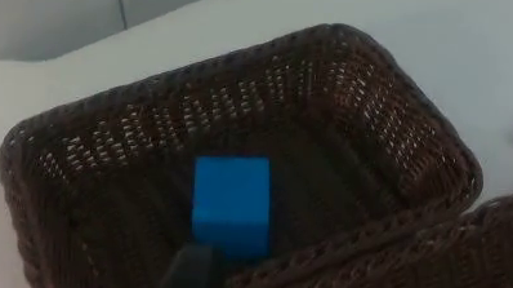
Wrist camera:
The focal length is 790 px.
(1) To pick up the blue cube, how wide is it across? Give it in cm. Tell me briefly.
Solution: That'd be about 4.9 cm.
